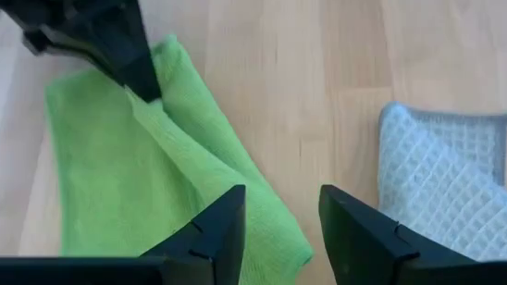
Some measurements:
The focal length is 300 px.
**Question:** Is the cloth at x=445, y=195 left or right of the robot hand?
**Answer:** Right.

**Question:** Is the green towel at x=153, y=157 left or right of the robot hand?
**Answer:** Left.

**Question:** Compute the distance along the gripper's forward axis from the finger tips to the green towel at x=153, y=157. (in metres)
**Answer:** 0.115 metres.

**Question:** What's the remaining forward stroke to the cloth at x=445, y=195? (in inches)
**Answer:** 2.1 inches.

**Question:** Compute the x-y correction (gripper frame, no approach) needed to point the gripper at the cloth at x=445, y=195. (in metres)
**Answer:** Right: 0.099 metres / down: 0.026 metres.

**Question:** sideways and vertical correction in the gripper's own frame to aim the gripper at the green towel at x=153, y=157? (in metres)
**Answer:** Left: 0.087 metres / down: 0.026 metres.

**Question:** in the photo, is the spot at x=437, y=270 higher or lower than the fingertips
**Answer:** Lower.

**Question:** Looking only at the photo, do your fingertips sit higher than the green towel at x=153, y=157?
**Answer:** No.

